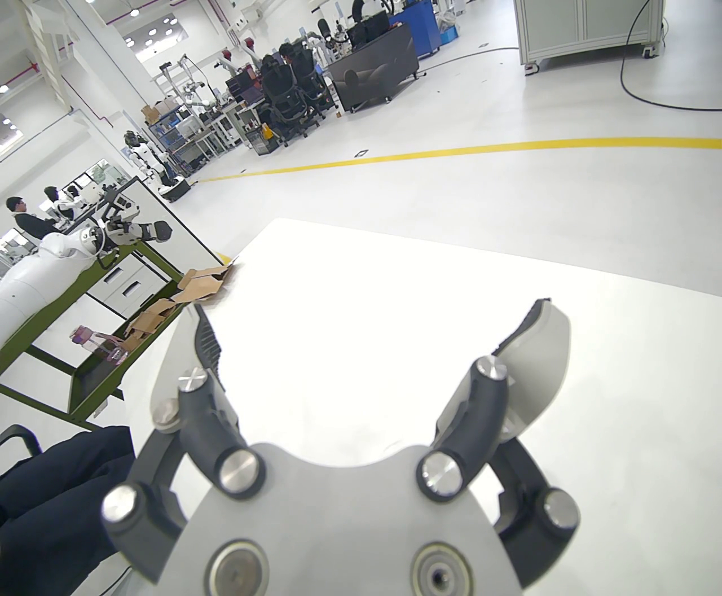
How far from the camera would you say the carton at 204,283 is? Answer: about 694 mm
Could you work out the distance between the carton at 204,283 and the point at 185,95? Answer: about 5850 mm
Quick one: depth of the point at 277,275? Answer: about 608 mm
camera to the point at 485,367 distance pls Answer: about 74 mm
i need the depth for the point at 452,310 Answer: about 360 mm
In this picture, how far from the camera is the point at 185,95? Answer: about 4694 mm
